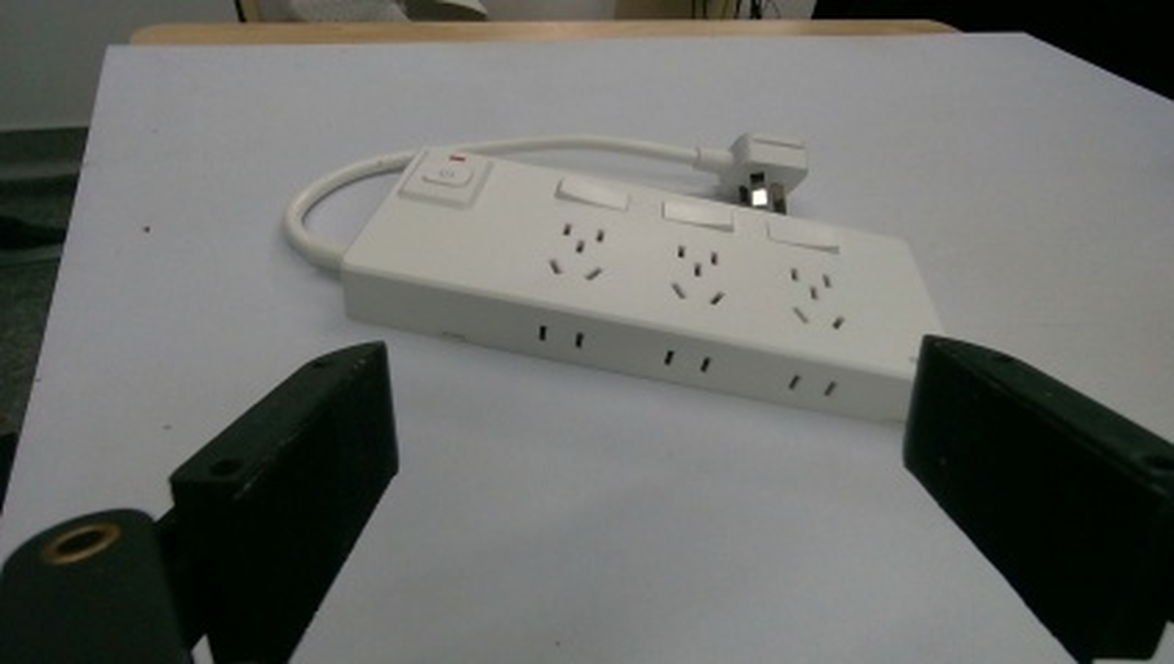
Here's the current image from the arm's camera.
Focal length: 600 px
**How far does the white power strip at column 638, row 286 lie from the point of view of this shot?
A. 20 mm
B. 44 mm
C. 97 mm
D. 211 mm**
D

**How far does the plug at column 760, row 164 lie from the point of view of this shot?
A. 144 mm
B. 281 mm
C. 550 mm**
B

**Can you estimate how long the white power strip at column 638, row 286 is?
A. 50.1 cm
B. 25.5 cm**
B

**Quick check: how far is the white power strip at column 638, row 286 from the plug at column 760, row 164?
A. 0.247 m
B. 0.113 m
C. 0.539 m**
B

